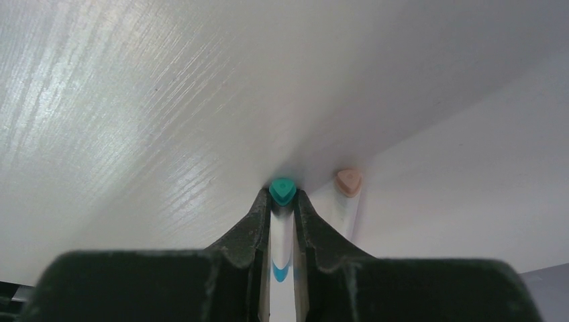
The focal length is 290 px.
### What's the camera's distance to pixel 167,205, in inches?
Close to 6.2 in.

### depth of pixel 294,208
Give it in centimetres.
It's about 13.4 cm away.

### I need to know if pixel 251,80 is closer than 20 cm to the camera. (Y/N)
Y.

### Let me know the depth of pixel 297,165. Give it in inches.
About 5.2 in.

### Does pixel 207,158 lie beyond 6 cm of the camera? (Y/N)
Y.

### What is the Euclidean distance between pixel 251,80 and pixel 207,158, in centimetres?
My estimate is 4.6 cm.

